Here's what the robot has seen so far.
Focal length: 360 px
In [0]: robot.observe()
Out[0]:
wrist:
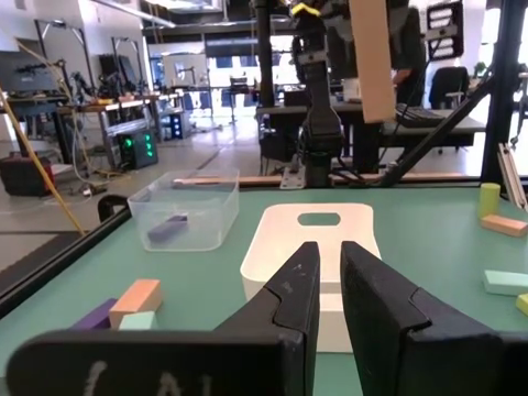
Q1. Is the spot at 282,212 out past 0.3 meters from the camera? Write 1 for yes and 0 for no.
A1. 1

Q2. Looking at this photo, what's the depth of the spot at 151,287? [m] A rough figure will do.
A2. 0.41 meters

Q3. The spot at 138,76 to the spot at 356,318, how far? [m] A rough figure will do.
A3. 5.26 meters

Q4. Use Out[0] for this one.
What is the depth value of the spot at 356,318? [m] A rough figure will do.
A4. 0.08 meters

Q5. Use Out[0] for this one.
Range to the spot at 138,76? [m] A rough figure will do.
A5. 4.81 meters

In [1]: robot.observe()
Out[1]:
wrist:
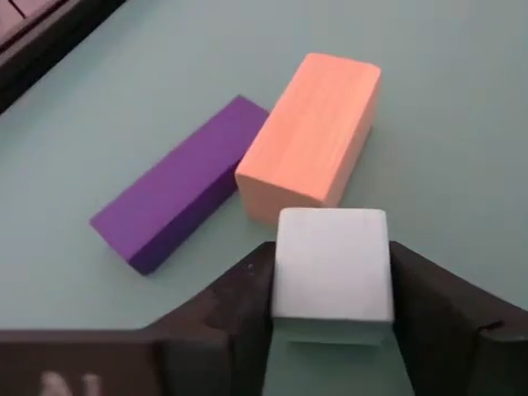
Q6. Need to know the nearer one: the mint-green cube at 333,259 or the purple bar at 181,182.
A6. the mint-green cube

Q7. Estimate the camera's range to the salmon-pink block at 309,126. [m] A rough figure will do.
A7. 0.12 meters

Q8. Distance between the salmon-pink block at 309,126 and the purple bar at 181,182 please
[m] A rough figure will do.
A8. 0.05 meters

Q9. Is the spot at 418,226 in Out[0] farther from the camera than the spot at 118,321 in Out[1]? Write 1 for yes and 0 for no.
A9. 1

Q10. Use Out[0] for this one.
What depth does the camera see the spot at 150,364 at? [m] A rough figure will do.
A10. 0.04 meters

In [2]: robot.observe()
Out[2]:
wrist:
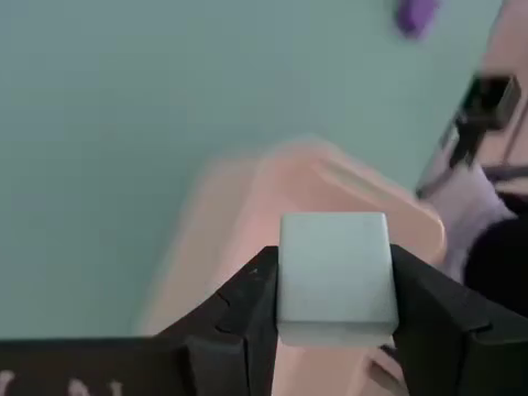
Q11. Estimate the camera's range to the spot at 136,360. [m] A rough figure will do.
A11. 0.04 meters

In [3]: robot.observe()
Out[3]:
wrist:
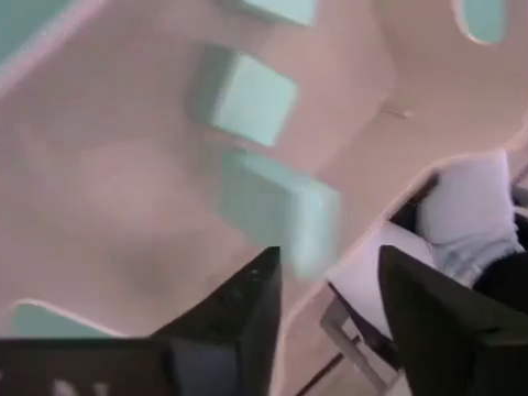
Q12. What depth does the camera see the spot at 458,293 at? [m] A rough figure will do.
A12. 0.07 meters

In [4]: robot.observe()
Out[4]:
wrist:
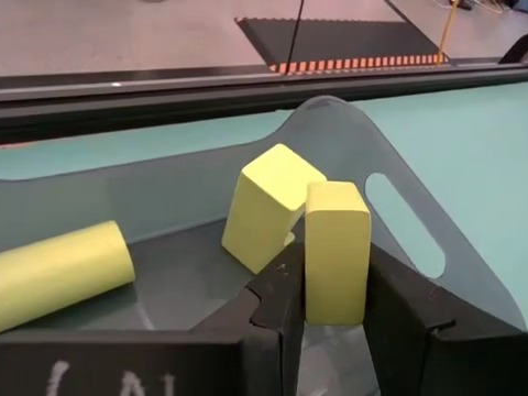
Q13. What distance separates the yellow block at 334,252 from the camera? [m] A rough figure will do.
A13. 0.09 meters

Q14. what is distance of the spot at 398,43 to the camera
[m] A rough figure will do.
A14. 2.41 meters

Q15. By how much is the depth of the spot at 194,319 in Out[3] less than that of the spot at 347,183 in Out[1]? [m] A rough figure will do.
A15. 0.07 meters

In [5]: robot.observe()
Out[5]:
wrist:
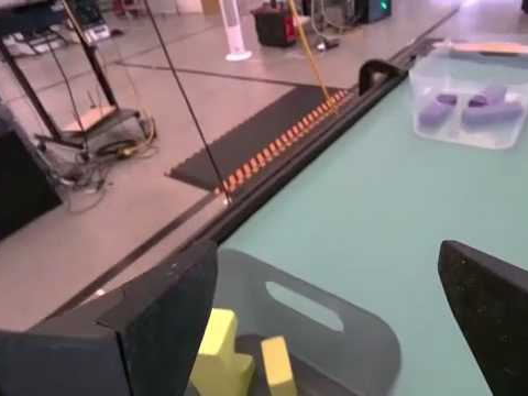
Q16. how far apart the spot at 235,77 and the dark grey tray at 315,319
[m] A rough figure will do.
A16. 3.51 meters

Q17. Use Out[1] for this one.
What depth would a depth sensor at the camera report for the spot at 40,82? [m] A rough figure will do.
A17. 0.20 meters

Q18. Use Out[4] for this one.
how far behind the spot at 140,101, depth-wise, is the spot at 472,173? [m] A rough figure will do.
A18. 0.06 meters

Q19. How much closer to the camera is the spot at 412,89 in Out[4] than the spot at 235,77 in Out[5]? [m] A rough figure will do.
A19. 3.13 meters

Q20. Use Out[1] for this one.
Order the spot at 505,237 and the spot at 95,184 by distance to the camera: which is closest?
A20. the spot at 505,237

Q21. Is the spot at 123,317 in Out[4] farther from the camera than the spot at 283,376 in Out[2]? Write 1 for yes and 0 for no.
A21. 0

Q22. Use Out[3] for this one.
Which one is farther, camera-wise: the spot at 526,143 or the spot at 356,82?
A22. the spot at 526,143

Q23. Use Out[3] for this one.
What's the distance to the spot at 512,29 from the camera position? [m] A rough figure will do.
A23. 0.13 meters

